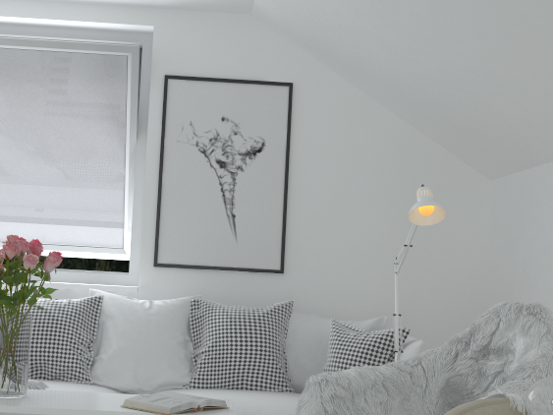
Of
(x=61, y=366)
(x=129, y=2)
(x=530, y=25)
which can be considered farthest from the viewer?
(x=129, y=2)

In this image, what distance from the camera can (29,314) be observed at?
318 cm

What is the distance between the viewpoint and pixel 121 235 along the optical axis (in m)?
5.24

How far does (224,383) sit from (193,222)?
40.2 inches

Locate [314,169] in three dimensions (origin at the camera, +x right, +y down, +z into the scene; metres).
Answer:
(0.21, -0.21, 4.92)

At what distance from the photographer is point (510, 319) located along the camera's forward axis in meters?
3.14

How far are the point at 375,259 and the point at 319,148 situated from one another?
69 cm

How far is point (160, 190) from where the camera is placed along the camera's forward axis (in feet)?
15.7

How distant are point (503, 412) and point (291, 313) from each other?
191cm

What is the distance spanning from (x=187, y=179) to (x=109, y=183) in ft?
1.82

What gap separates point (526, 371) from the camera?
2.83 metres

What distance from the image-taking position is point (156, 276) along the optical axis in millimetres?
4771

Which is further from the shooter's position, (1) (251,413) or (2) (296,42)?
(2) (296,42)

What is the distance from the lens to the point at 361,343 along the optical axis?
402 cm

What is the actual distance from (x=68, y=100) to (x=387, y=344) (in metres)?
2.25

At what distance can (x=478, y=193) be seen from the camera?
5.01 metres

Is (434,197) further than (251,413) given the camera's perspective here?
Yes

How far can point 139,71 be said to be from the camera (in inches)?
201

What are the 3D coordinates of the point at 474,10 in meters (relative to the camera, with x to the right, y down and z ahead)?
(0.74, -0.73, 3.33)

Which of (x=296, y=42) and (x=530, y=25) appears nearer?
(x=530, y=25)

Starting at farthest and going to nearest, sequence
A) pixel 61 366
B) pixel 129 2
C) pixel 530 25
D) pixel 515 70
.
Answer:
1. pixel 129 2
2. pixel 61 366
3. pixel 515 70
4. pixel 530 25

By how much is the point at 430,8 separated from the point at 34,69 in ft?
7.56

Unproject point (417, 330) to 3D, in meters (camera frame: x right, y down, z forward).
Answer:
(0.78, 0.69, 4.91)
